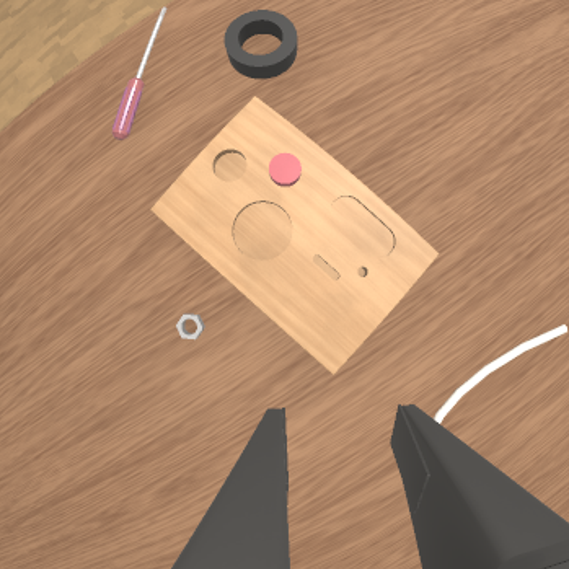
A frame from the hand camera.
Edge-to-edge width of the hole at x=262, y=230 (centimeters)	3.8
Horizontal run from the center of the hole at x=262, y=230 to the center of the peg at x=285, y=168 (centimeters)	4.0
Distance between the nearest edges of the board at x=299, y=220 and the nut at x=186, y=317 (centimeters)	3.2
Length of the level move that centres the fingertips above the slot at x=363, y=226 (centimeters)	8.2
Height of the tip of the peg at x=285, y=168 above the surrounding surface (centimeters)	0.8
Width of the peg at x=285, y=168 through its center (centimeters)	2.0
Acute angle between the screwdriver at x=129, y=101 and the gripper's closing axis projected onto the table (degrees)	77
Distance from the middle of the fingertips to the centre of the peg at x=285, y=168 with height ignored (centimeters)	11.2
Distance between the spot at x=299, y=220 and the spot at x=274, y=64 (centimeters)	11.3
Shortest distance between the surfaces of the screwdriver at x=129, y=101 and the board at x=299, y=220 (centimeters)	5.8
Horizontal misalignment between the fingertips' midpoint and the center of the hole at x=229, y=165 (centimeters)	12.8
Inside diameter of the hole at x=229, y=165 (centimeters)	2.2
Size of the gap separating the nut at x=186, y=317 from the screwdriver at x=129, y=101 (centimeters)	13.5
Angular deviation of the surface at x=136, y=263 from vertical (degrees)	90
